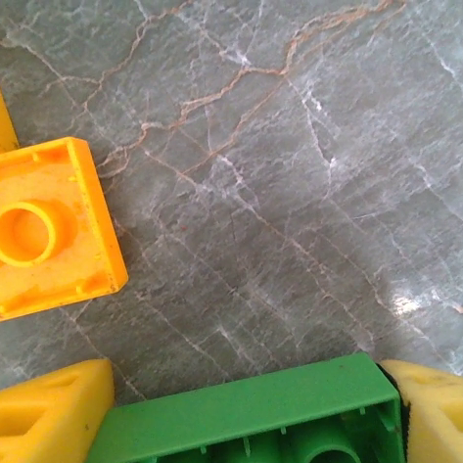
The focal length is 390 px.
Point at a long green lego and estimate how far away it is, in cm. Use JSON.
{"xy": [327, 415], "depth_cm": 7.5}
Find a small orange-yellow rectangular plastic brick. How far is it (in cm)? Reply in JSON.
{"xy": [29, 244], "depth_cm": 7.9}
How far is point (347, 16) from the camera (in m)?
0.085
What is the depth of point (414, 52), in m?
0.087
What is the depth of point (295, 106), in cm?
8.7
